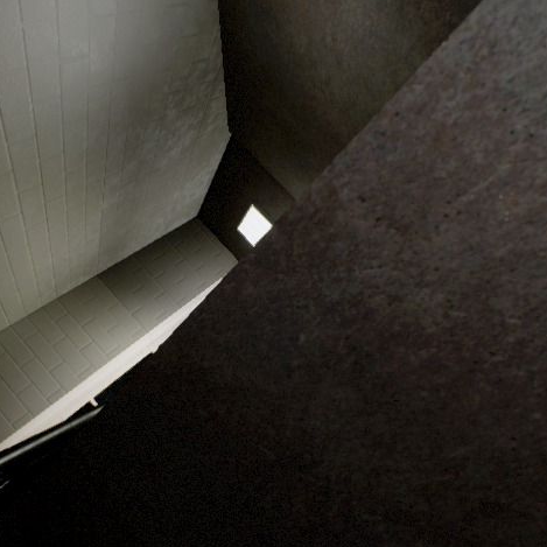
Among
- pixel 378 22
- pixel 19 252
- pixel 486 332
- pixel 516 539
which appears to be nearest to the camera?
pixel 486 332

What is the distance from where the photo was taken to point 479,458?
2.40ft

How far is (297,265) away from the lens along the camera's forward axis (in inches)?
30.1

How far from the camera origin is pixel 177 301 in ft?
14.2

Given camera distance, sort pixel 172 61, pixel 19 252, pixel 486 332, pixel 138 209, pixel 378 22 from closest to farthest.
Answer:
pixel 486 332 < pixel 378 22 < pixel 172 61 < pixel 19 252 < pixel 138 209

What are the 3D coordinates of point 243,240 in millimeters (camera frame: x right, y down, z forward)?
(-406, -399, 4743)

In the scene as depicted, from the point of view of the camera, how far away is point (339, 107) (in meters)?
2.24

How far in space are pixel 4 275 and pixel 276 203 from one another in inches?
104

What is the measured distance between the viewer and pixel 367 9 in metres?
1.65

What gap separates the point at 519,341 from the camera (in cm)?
68

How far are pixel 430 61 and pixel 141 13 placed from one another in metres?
1.99

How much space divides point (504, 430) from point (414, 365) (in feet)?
0.62

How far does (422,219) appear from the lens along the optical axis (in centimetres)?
68

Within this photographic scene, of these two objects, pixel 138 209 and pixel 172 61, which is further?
pixel 138 209

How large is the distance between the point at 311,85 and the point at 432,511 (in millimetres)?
2191

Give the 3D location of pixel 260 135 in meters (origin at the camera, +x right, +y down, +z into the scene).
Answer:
(-0.13, -1.19, 3.34)

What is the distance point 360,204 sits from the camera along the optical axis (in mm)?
708

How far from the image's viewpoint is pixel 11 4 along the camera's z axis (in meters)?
1.49

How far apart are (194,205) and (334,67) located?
2994 mm

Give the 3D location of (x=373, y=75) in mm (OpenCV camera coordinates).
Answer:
(457, -923, 1874)

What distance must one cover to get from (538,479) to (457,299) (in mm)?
368

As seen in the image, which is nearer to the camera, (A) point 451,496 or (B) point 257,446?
(A) point 451,496

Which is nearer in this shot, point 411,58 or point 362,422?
point 362,422
